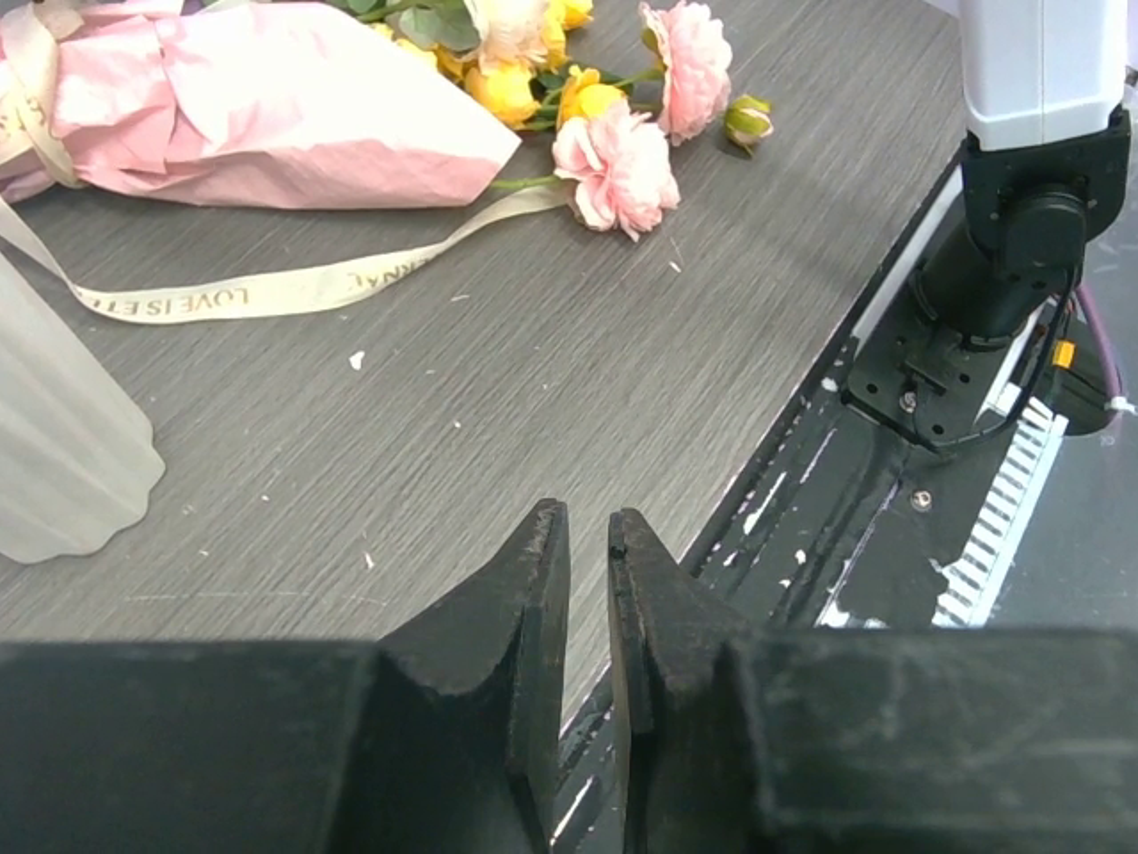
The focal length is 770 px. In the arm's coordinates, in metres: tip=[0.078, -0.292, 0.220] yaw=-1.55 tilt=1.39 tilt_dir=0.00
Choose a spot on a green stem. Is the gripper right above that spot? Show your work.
Green stem: at (548, 178)
Spot straight below the gripper: (522, 710)
Offset right in the picture ≈ 0.000 m
Offset up in the picture ≈ 0.294 m
Picture right, in the arm's axes = (cos(yaw), sin(yaw)) = (cos(-1.55), sin(-1.55)) = (0.021, -1.000)
Picture up, in the arm's axes = (-sin(yaw), cos(yaw)) = (1.000, 0.021)
Move = offset right · picture right + offset up · picture up = 0.000 · (0.021, -1.000) + 0.294 · (1.000, 0.021) = (0.294, 0.006) m
New position = tip + move = (0.078, -0.292) + (0.294, 0.006) = (0.372, -0.286) m
Length of the move = √(0.294² + 0.006²) = 0.294 m
Lined up (within 0.02 m)? 0.294 ≥ 0.02, so no
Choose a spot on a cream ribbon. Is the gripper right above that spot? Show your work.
Cream ribbon: at (317, 289)
Spot straight below the gripper: (522, 710)
Offset right in the picture ≈ -0.118 m
Offset up in the picture ≈ 0.205 m
Picture right, in the arm's axes = (cos(yaw), sin(yaw)) = (cos(-1.55), sin(-1.55)) = (0.021, -1.000)
Picture up, in the arm's axes = (-sin(yaw), cos(yaw)) = (1.000, 0.021)
Move = offset right · picture right + offset up · picture up = -0.118 · (0.021, -1.000) + 0.205 · (1.000, 0.021) = (0.203, 0.122) m
New position = tip + move = (0.078, -0.292) + (0.203, 0.122) = (0.281, -0.170) m
Length of the move = √(0.203² + 0.122²) = 0.237 m
Lined up (within 0.02 m)? 0.237 ≥ 0.02, so no
